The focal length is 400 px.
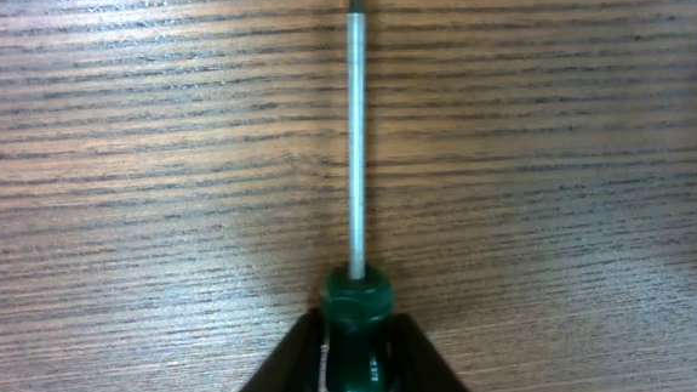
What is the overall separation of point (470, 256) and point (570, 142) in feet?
0.111

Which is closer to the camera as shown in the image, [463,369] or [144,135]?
[144,135]

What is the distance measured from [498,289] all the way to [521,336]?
0.017 metres

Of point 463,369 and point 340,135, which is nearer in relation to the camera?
point 340,135

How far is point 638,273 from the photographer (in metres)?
0.096

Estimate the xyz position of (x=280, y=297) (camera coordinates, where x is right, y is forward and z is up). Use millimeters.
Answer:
(-16, 96, -25)

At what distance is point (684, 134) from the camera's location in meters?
0.084

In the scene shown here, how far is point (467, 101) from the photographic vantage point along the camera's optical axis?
80mm

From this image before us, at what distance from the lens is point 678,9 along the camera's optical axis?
7.5 centimetres

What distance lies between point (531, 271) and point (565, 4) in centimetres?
5.9

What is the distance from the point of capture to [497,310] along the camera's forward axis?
0.099 m

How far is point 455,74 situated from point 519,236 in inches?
1.61

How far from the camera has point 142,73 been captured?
0.078 metres

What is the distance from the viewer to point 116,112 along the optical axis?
0.080 m

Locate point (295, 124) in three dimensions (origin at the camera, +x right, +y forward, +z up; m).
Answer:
(-0.011, 0.082, 0.015)

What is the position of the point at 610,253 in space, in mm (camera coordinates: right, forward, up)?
(64, 94, -14)

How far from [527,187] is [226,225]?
69mm

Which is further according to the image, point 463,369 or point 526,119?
point 463,369

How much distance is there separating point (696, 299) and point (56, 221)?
0.157m

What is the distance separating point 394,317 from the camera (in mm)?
95

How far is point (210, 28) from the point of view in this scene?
0.246ft
